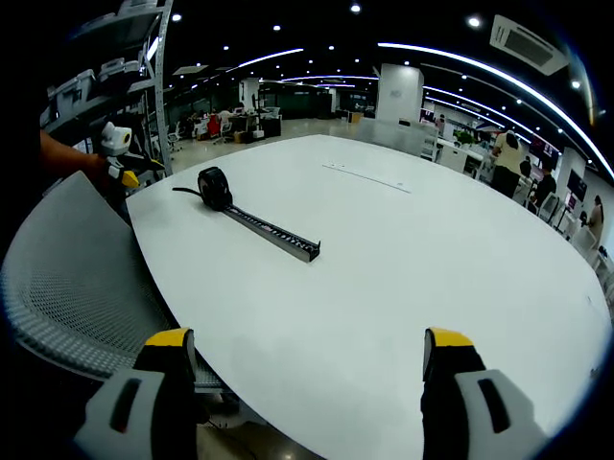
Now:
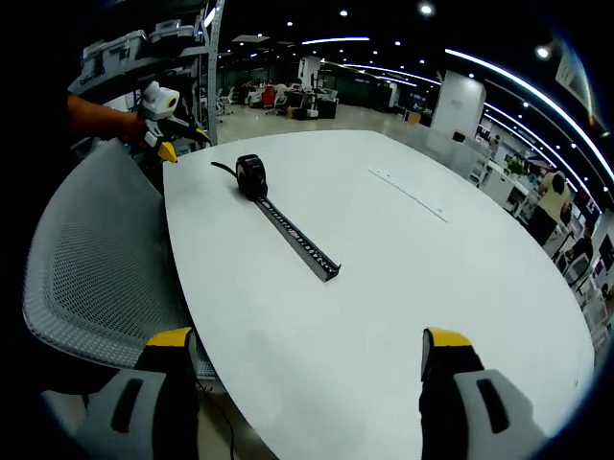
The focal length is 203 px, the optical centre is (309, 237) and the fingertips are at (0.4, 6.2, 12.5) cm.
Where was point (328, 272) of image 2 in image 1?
[310, 252]
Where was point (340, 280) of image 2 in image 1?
[323, 258]
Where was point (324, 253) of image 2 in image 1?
[301, 237]
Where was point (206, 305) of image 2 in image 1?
[194, 316]
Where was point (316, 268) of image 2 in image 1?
[296, 253]
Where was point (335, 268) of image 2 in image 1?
[315, 247]
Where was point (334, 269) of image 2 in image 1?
[315, 248]
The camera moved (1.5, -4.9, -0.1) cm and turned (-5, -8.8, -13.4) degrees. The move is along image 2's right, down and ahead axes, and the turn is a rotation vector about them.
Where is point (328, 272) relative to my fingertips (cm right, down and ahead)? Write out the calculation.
Same point in image 1: (310, 252)
Lens distortion: small
Without the rotation = (310, 252) rotated by (5, 8.8, 13.4) degrees = (340, 238)
Parallax in y = 238 - 272 = -34 px
Pixels from centre = 238 - 237 = 1 px
Depth = (focal length * move down - pixels from centre * move ahead) / parallax = (203 * (-4.9) - 1 * (-0.1)) / (-34) = (-994.7 - (-0.1)) / (-34) = -994.6 / (-34) = 29.3 cm
Right of the camera ~ 2.8 cm
Down from the camera ~ 5.2 cm
From the fingertips = (right, down, depth) - fingertips = (2.8, 5.2, 29.3) - (0.4, 6.2, 12.5) = (2.4, -1.0, 16.8) cm
Between the fingers? no
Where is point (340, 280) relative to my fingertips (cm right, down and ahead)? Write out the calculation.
Same point in image 1: (323, 258)
Lens distortion: small
Without the rotation = (323, 258) rotated by (5, 8.8, 13.4) degrees = (351, 247)
Parallax in y = 247 - 280 = -33 px
Pixels from centre = 247 - 237 = 10 px
Depth = (focal length * move down - pixels from centre * move ahead) / parallax = (203 * (-4.9) - 10 * (-0.1)) / (-33) = (-994.7 - (-1)) / (-33) = -993.7 / (-33) = 30.1 cm
Right of the camera ~ 4.7 cm
Down from the camera ~ 6.6 cm
From the fingertips = (right, down, depth) - fingertips = (4.7, 6.6, 30.1) - (0.4, 6.2, 12.5) = (4.3, 0.4, 17.6) cm
Between the fingers? no
